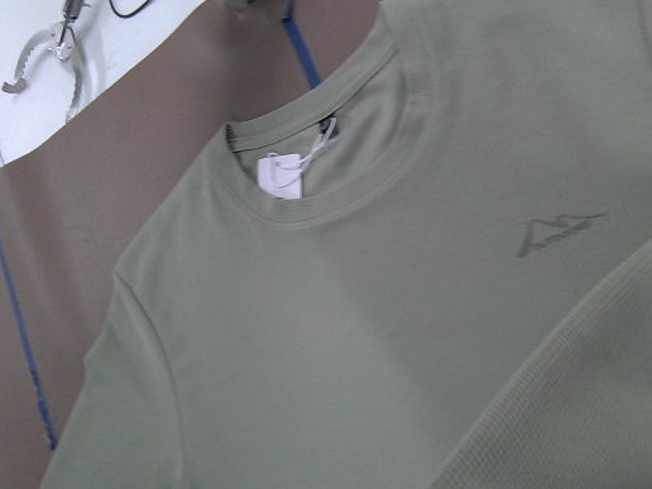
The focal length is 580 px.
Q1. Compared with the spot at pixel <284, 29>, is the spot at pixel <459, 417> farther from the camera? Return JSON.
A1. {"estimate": false}

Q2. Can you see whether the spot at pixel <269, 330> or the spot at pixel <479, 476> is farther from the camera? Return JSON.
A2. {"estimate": "spot at pixel <269, 330>"}

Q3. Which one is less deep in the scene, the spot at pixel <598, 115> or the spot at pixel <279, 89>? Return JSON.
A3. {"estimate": "spot at pixel <598, 115>"}

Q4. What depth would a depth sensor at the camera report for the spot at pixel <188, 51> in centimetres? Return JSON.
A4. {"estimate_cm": 50.8}

